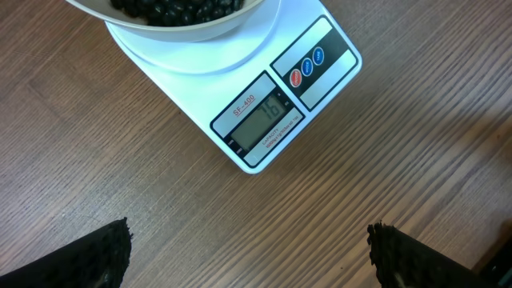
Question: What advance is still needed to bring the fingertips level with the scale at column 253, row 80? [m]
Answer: Roughly 0.151 m

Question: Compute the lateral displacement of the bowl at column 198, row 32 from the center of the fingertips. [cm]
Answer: 3.1 cm left

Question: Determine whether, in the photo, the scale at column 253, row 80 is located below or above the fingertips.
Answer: Above

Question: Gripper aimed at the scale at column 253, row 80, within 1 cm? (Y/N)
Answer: N

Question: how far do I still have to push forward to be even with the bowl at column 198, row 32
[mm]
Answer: Roughly 83 mm

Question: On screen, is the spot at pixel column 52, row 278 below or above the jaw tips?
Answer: Below

